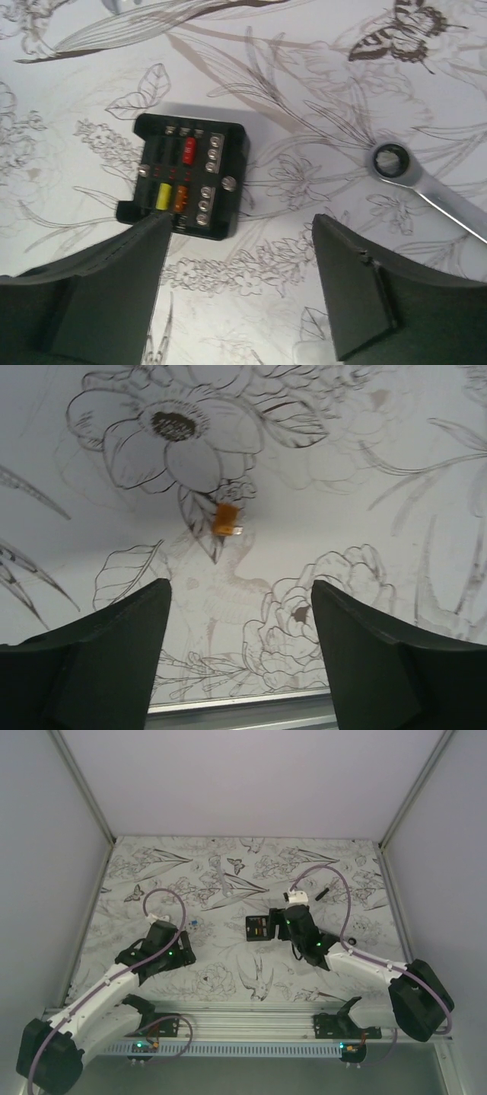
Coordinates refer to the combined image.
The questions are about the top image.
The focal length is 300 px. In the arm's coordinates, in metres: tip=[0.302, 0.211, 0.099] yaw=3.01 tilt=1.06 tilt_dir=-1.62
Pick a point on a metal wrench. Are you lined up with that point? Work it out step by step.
Metal wrench: pixel (426, 186)
Where the gripper would land if lowered straight down: (256, 226)
Offset right in the image ~ 0.125 m
Offset up in the image ~ 0.028 m
Image right, in the arm's axes = (cos(yaw), sin(yaw)) = (cos(3.01), sin(3.01)) = (-0.991, 0.131)
Image up, in the arm's axes = (-sin(yaw), cos(yaw)) = (-0.131, -0.991)
Move = offset right * image right + offset up * image up = 0.125 * (-0.991, 0.131) + 0.028 * (-0.131, -0.991) = (-0.128, -0.011) m
Target = tip + move = (0.302, 0.211) + (-0.128, -0.011) = (0.174, 0.200) m
Distance to move = sqrt((-0.128)**2 + (-0.011)**2) = 0.128 m
Lined up (within 0.02 m)? 0.128 >= 0.02, so no
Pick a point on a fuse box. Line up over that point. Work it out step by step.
Fuse box: pixel (186, 175)
Where the gripper would land if lowered straight down: (256, 226)
Offset right in the image ~ -0.049 m
Offset up in the image ~ 0.038 m
Image right, in the arm's axes = (cos(yaw), sin(yaw)) = (cos(3.01), sin(3.01)) = (-0.991, 0.131)
Image up, in the arm's axes = (-sin(yaw), cos(yaw)) = (-0.131, -0.991)
Move = offset right * image right + offset up * image up = -0.049 * (-0.991, 0.131) + 0.038 * (-0.131, -0.991) = (0.044, -0.044) m
Target = tip + move = (0.302, 0.211) + (0.044, -0.044) = (0.346, 0.167) m
Distance to move = sqrt(0.044**2 + (-0.044)**2) = 0.062 m
Lined up to begin with (within 0.02 m)? 0.062 >= 0.02, so no
